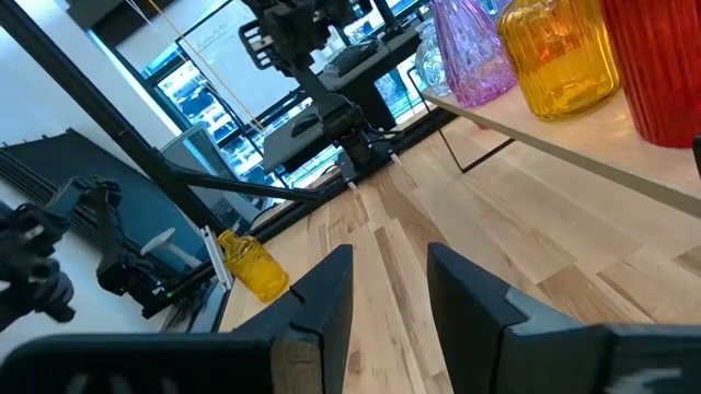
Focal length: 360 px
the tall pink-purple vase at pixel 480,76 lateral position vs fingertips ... 0.103 meters right
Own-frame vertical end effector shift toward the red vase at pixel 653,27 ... Up
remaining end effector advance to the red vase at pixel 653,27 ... 0.066 meters
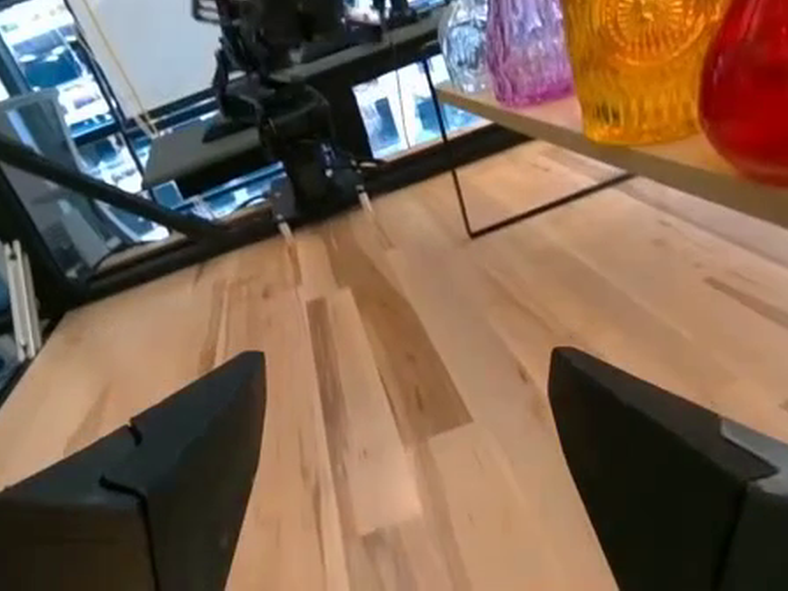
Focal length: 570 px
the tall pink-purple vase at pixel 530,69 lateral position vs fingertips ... 0.088 meters right
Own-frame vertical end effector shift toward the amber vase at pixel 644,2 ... Up
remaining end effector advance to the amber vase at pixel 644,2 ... 0.131 meters
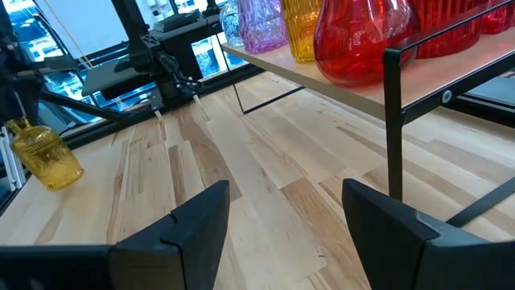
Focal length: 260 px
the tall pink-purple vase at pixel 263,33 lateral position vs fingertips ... 0.011 meters left
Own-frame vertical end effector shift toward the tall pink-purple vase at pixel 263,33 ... Up
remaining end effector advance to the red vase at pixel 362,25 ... 0.081 meters
